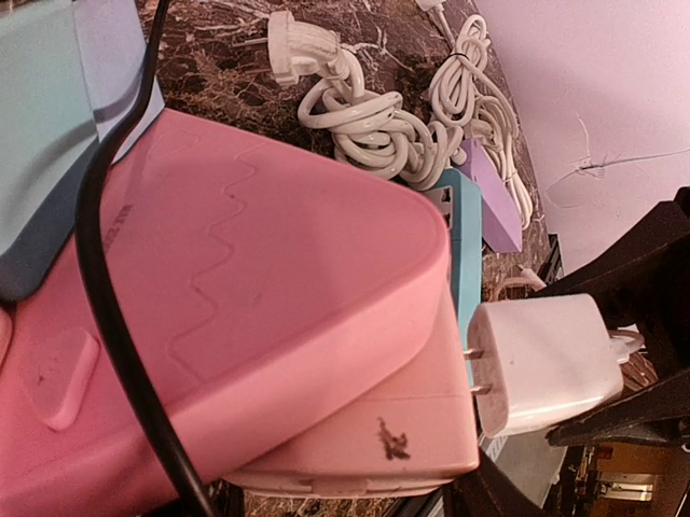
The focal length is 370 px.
Operator: The gripper should point straight at the plug located at (547, 366). How far must it move in each in-plane direction?
Robot: Right 58 mm; up 21 mm.
Operator: what depth is the plug located at (547, 366) at
Robot: 92 mm.
